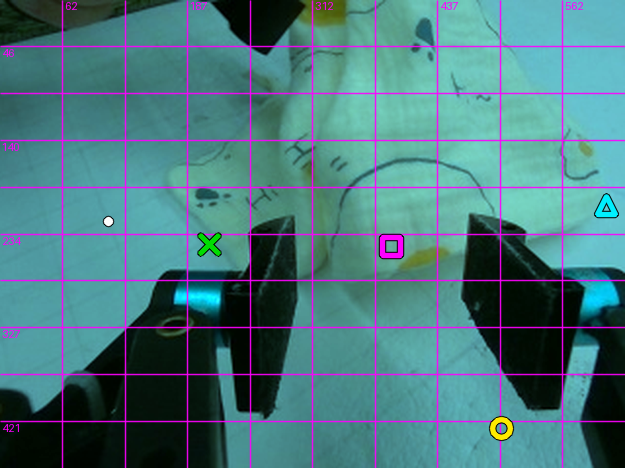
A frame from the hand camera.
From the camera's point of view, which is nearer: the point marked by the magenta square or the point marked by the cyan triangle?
the point marked by the magenta square
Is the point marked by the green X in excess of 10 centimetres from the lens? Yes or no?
yes
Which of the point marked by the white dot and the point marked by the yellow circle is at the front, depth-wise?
the point marked by the yellow circle
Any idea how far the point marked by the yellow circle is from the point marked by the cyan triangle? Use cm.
11.8 centimetres
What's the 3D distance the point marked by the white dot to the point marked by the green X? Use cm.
5.1 centimetres
